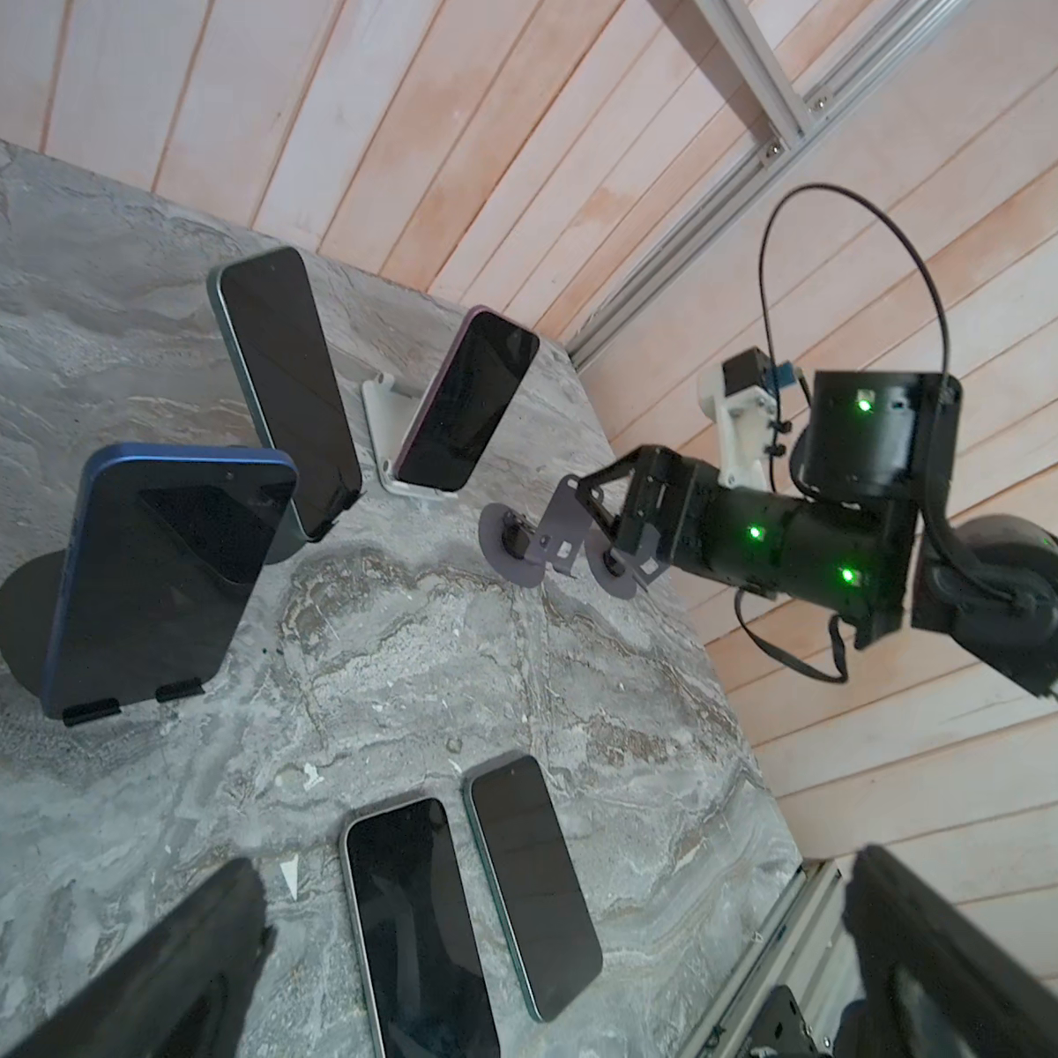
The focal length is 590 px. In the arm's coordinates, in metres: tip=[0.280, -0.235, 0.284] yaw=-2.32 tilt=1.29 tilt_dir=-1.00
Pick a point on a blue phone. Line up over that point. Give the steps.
Blue phone: pixel (164, 567)
Where the gripper would land: (116, 1038)
Error right in the picture ≈ -0.064 m, after correcting for the viewing angle (in raw pixels, the point is right of the landing spot)
Error up in the picture ≈ 0.128 m
Picture right, in the arm's axes = (cos(yaw), sin(yaw)) = (cos(-2.32), sin(-2.32)) = (-0.681, -0.732)
Picture up, in the arm's axes = (-sin(yaw), cos(yaw)) = (0.732, -0.681)
Move = error right × picture right + error up × picture up = -0.064 × (-0.681, -0.732) + 0.128 × (0.732, -0.681) = (0.137, -0.040) m
Target = tip + move = (0.280, -0.235) + (0.137, -0.040) = (0.417, -0.275) m
Distance to move = √(0.137² + (-0.040)²) = 0.143 m
Lined up already (within 0.02 m)? 0.143 ≥ 0.02, so no
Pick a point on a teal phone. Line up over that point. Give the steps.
Teal phone: pixel (287, 384)
Where the gripper would land: (116, 1038)
Error right in the picture ≈ -0.051 m, after correcting for the viewing angle (in raw pixels, the point is right of the landing spot)
Error up in the picture ≈ 0.262 m
Picture right, in the arm's axes = (cos(yaw), sin(yaw)) = (cos(-2.32), sin(-2.32)) = (-0.681, -0.732)
Picture up, in the arm's axes = (-sin(yaw), cos(yaw)) = (0.732, -0.681)
Move = error right × picture right + error up × picture up = -0.051 × (-0.681, -0.732) + 0.262 × (0.732, -0.681) = (0.227, -0.141) m
Target = tip + move = (0.280, -0.235) + (0.227, -0.141) = (0.507, -0.376) m
Distance to move = √(0.227² + (-0.141)²) = 0.267 m
Lined up already (within 0.02 m)? 0.267 ≥ 0.02, so no
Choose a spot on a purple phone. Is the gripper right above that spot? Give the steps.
Purple phone: pixel (466, 404)
Where the gripper would land: (116, 1038)
Error right in the picture ≈ 0.069 m
Error up in the picture ≈ 0.370 m
Picture right, in the arm's axes = (cos(yaw), sin(yaw)) = (cos(-2.32), sin(-2.32)) = (-0.681, -0.732)
Picture up, in the arm's axes = (-sin(yaw), cos(yaw)) = (0.732, -0.681)
Move = error right × picture right + error up × picture up = 0.069 × (-0.681, -0.732) + 0.370 × (0.732, -0.681) = (0.224, -0.302) m
Target = tip + move = (0.280, -0.235) + (0.224, -0.302) = (0.504, -0.537) m
Distance to move = √(0.224² + (-0.302)²) = 0.376 m
Lined up (within 0.02 m)? 0.376 ≥ 0.02, so no
